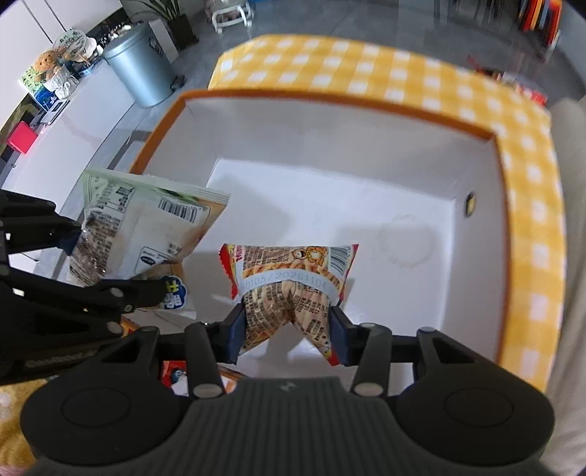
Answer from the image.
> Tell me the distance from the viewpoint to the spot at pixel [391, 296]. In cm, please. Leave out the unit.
24
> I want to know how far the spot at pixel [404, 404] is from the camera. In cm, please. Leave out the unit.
5
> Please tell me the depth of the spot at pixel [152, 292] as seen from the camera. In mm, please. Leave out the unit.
169
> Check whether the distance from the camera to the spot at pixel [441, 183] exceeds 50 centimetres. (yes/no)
No
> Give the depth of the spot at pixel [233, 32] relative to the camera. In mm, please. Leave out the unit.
1272
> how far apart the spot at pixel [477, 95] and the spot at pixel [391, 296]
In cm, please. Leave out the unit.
36
